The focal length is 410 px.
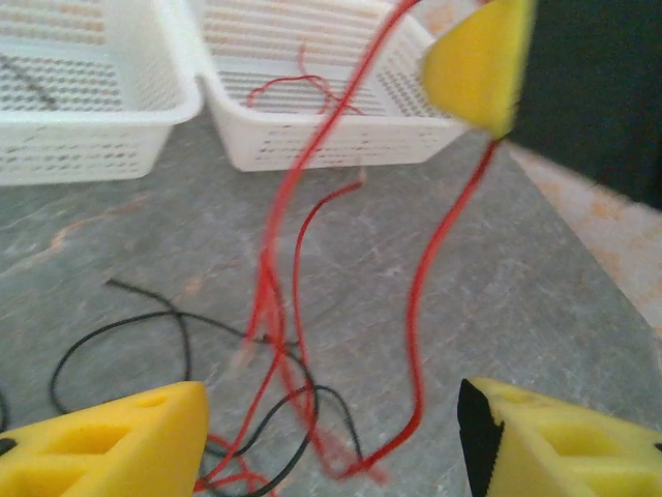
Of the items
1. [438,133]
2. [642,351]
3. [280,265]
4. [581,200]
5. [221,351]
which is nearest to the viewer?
[221,351]

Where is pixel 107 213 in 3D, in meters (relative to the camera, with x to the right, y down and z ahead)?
(-0.193, -0.031, 0.357)

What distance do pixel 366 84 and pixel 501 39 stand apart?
576mm

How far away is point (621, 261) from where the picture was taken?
2.017 feet

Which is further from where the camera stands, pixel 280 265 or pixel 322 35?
pixel 322 35

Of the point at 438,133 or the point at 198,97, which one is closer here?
the point at 198,97

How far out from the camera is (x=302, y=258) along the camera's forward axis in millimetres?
404

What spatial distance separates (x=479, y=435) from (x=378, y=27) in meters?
0.641

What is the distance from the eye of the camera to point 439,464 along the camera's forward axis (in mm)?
331

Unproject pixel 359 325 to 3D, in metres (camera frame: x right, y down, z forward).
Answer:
(0.031, 0.071, 0.382)

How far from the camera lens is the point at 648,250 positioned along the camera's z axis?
585 millimetres

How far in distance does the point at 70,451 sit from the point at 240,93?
0.501 m

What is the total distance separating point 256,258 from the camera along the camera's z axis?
385 millimetres

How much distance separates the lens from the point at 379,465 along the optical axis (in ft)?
1.031

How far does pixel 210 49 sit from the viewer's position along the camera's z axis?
51.5 centimetres

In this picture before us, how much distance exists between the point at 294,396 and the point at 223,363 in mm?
61

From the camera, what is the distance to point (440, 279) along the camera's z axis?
45.4cm
